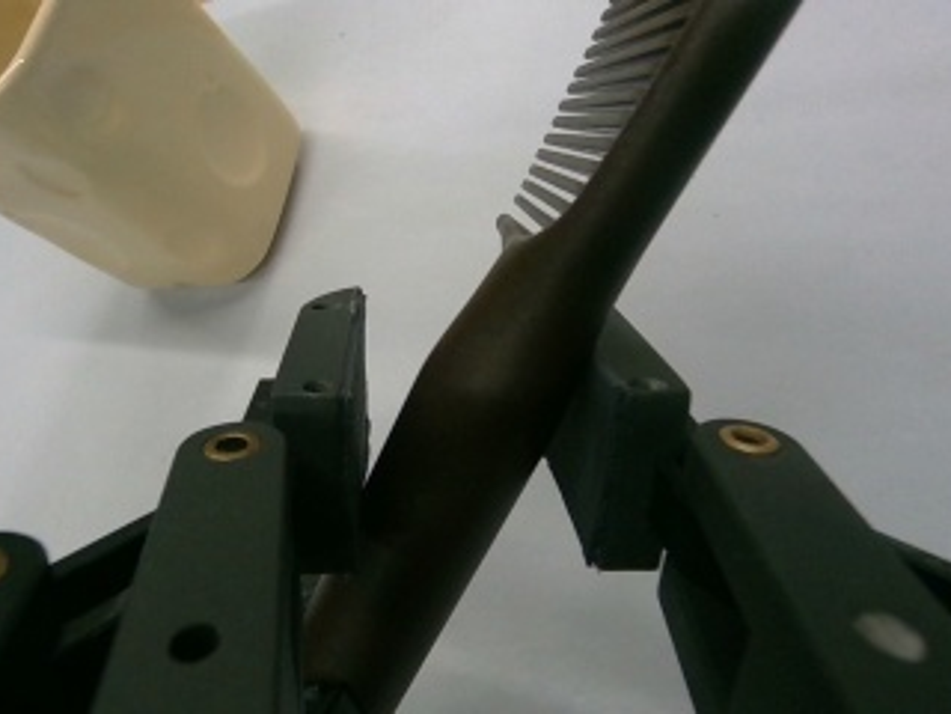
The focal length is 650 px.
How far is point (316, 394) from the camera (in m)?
0.077
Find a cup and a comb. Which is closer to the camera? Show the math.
Cup: at (84, 111), depth ≈ 18.0 cm
Comb: at (667, 69), depth ≈ 7.7 cm
Depths: 7.7 < 18.0
Closer: comb
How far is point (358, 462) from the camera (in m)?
0.082
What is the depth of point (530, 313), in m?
0.082
